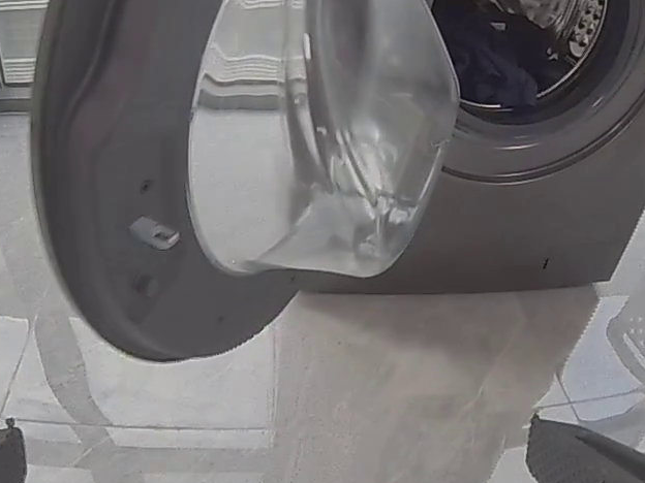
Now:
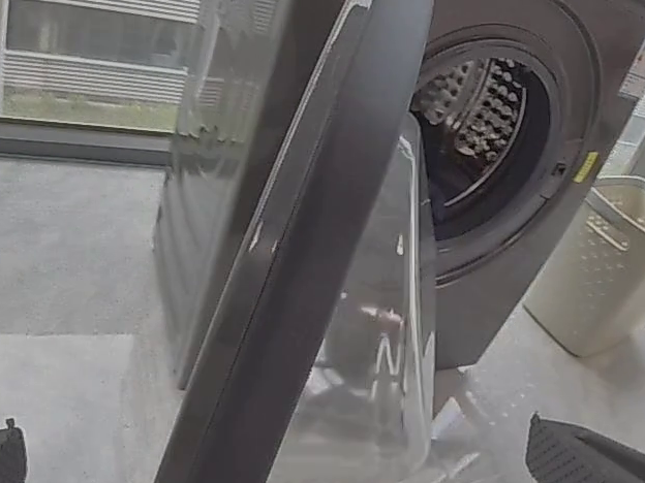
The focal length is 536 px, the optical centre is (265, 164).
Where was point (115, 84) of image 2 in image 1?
hidden
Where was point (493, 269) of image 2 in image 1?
[599, 162]
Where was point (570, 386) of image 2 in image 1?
out of view
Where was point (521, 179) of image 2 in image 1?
[613, 54]
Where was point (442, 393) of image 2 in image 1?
[568, 309]
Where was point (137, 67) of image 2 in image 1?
hidden
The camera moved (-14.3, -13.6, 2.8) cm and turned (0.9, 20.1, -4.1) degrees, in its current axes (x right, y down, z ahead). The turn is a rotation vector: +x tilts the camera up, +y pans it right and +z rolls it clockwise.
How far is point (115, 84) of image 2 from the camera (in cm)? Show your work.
Match in image 1: hidden, so can't triangulate
Depth ≈ 127.2 cm
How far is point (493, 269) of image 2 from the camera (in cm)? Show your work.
Match in image 1: (599, 162)
Lens distortion: too large to triangulate
Depth ≈ 81.1 cm
